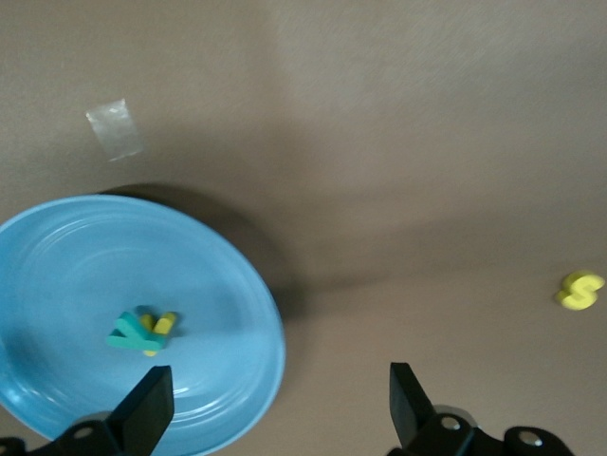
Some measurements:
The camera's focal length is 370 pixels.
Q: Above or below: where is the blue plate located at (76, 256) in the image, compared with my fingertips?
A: above
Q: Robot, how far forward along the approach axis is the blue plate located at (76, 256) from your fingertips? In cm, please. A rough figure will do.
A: 7
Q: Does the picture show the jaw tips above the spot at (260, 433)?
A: yes
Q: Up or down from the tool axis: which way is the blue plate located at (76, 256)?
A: up
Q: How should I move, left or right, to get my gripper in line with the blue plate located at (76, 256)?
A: left
